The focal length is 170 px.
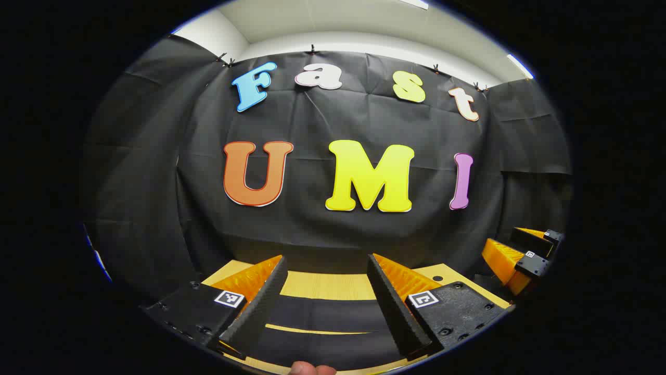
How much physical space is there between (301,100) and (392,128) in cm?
45.5

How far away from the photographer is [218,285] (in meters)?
0.073

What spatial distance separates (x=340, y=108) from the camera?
2.233ft

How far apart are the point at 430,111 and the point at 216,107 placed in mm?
1188

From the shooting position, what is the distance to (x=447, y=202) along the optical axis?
70.8 cm

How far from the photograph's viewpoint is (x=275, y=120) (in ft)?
2.173

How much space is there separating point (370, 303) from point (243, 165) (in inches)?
31.34

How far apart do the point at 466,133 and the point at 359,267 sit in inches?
41.56

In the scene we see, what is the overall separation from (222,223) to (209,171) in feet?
0.940

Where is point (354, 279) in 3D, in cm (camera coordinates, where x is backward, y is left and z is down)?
(-62.7, -9.9, 44.2)

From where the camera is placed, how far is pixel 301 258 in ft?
2.120

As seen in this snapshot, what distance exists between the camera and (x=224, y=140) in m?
0.642

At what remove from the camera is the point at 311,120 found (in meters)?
0.672

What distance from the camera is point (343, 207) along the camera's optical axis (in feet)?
2.174

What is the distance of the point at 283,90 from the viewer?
2.194 feet

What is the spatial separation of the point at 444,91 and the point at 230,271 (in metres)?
1.627

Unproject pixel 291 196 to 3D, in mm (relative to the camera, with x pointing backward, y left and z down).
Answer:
(-653, 162, 24)

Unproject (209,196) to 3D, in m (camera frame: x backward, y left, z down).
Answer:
(-0.626, 0.572, 0.031)
